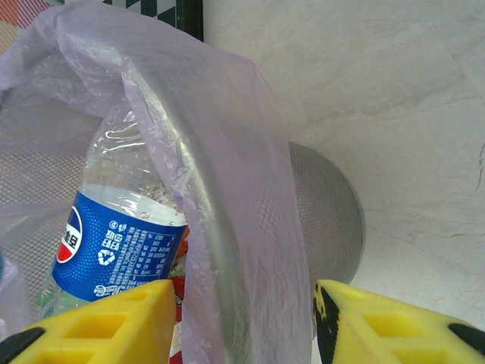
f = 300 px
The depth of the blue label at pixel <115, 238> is 0.130 m.
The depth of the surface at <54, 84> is 0.162 m.
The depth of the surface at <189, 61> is 0.119 m.
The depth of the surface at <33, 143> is 0.220 m.
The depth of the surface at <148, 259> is 0.138 m.
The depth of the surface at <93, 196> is 0.133 m.
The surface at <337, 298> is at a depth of 0.076 m.
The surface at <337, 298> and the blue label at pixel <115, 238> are 0.096 m apart.
